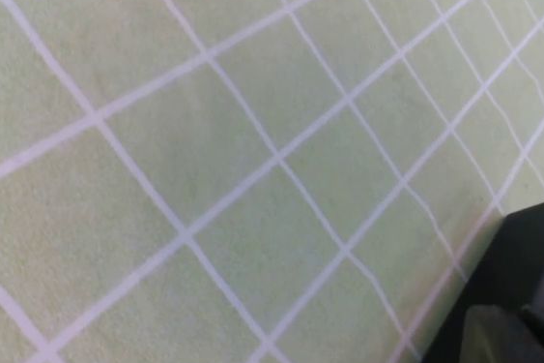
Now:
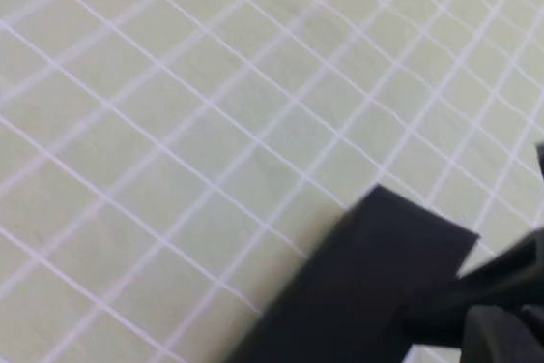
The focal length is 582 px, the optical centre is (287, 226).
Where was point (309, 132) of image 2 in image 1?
[483, 107]
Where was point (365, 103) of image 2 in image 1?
[534, 95]
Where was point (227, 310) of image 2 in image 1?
[389, 325]
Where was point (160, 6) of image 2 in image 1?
out of view
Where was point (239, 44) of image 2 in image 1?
out of view
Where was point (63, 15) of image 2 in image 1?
out of view
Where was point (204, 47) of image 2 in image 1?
out of view
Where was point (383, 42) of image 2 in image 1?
out of view
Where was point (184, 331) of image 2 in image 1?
[337, 344]
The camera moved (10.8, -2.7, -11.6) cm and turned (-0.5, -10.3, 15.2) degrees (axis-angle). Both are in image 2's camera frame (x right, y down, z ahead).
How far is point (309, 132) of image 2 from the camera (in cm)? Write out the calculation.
Match in image 1: (483, 107)
Lens distortion: small
Without the rotation = (483, 107) rotated by (0.5, 10.3, -15.2) degrees = (564, 27)
Shift in x = 564 − 309 = 255 px
Pixels from centre = 564 − 287 = 277 px
Depth = (focal length × move right − pixels from centre × move ahead) / shift = (582 × 10.8 − 277 × (-11.6)) / 255 = (6285.6 − (-3213.2)) / 255 = 9498.8 / 255 = 37.3 cm
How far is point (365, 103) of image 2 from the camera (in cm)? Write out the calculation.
Match in image 1: (534, 95)
Lens distortion: small
Without the rotation = (534, 95) rotated by (0.5, 10.3, -15.2) degrees = (619, -4)
Shift in x = 619 − 365 = 254 px
Pixels from centre = 619 − 287 = 332 px
Depth = (focal length × move right − pixels from centre × move ahead) / shift = (582 × 10.8 − 332 × (-11.6)) / 254 = (6285.6 − (-3851.2)) / 254 = 10136.8 / 254 = 39.9 cm
